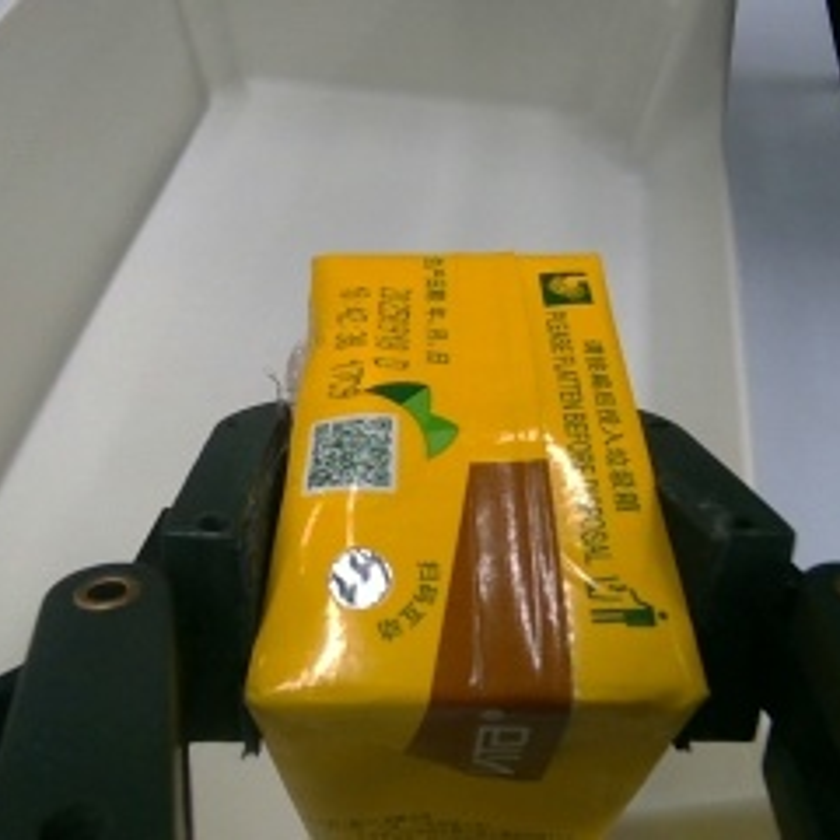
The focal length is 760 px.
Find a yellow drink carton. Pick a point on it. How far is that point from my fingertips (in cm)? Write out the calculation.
Where the fingertips would meet: pixel (426, 470), depth ~ 11.4 cm
Yellow drink carton: pixel (442, 698), depth ~ 6.9 cm
Ahead = object depth - fingertip depth = 6.9 - 11.4 = -4.5 cm
Right of the fingertips ~ -0.2 cm
Down from the fingertips ~ 1.8 cm
Total distance = sqrt(ahead**2 + right**2 + down**2) = sqrt((-4.5)**2 + (-0.2)**2 + 1.8**2) = 4.9 cm
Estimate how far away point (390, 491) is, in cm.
8.2
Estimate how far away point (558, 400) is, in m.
0.09
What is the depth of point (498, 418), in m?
0.09
